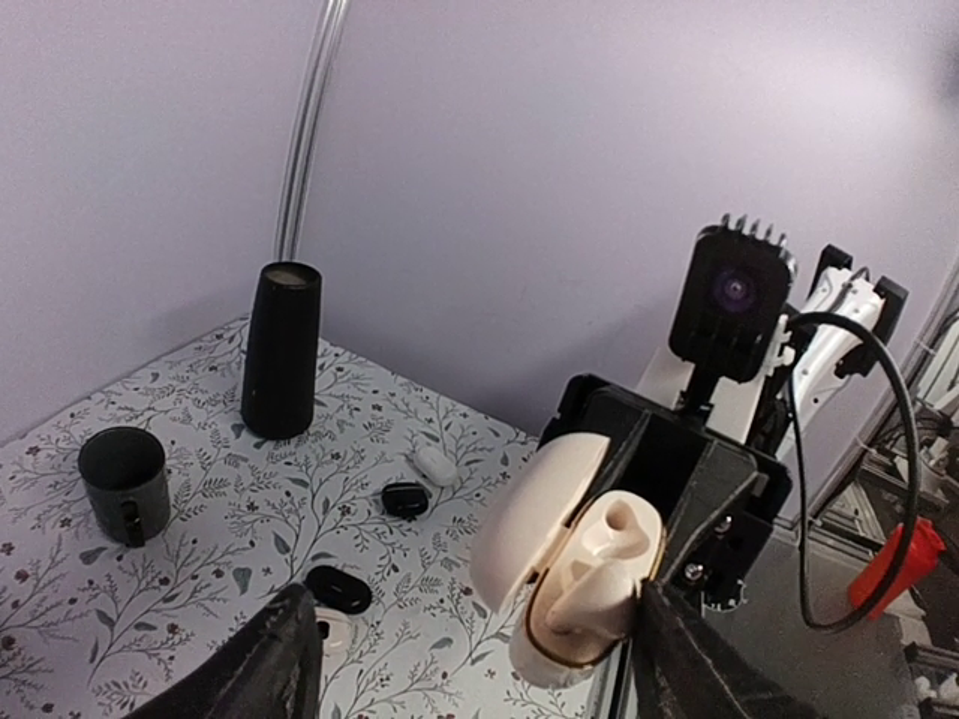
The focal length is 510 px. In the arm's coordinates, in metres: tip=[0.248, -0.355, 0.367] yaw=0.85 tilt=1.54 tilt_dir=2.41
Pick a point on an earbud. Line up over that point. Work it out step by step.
Earbud: pixel (600, 566)
Where the gripper would land: (477, 611)
Error right in the picture ≈ 0.023 m
Error up in the picture ≈ 0.007 m
Picture right, in the arm's axes = (cos(yaw), sin(yaw)) = (cos(0.85), sin(0.85)) = (0.660, 0.751)
Picture up, in the arm's axes = (-sin(yaw), cos(yaw)) = (-0.751, 0.660)
Move = error right × picture right + error up × picture up = 0.023 × (0.660, 0.751) + 0.007 × (-0.751, 0.660) = (0.010, 0.022) m
Goal = tip + move = (0.248, -0.355) + (0.010, 0.022) = (0.258, -0.333) m
Length of the move = √(0.010² + 0.022²) = 0.024 m
Lined up already (within 0.02 m)? 0.024 ≥ 0.02, so no
